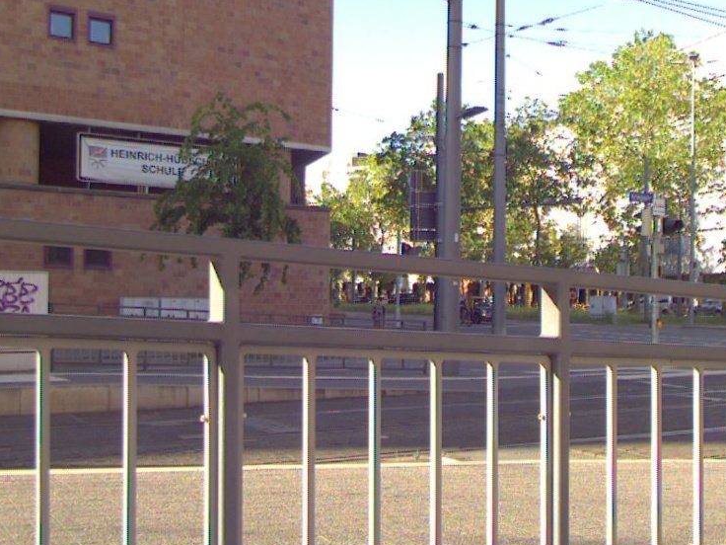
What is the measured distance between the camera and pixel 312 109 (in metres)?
34.4

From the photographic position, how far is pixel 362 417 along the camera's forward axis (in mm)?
10527

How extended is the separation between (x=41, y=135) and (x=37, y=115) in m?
4.09

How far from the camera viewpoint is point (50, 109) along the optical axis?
29.3m

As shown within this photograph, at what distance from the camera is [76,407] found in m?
11.0

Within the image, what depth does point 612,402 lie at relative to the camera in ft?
40.4

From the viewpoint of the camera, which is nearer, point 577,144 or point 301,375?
point 301,375

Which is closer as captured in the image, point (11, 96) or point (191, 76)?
point (11, 96)

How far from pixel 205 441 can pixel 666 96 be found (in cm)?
6138

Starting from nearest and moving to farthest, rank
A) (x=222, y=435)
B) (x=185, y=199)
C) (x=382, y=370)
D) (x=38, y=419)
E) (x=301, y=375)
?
(x=222, y=435), (x=38, y=419), (x=301, y=375), (x=382, y=370), (x=185, y=199)

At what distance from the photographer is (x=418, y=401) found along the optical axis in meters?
11.9

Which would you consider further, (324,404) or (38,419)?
(324,404)

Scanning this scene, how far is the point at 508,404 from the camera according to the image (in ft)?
38.5

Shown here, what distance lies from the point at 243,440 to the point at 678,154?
6239cm

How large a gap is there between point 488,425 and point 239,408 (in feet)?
10.2

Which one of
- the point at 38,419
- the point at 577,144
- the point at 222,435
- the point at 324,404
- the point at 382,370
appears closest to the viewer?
the point at 222,435

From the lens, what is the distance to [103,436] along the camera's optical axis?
8958 millimetres

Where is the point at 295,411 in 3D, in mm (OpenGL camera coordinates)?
(-760, -1501, -10947)

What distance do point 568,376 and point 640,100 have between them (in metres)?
53.8

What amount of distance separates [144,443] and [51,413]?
8.49 feet

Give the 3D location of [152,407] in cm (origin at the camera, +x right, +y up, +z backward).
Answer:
(-248, -153, -1145)

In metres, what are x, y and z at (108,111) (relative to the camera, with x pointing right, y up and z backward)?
(-7.90, 4.81, -30.27)

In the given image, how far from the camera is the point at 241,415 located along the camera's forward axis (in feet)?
34.8
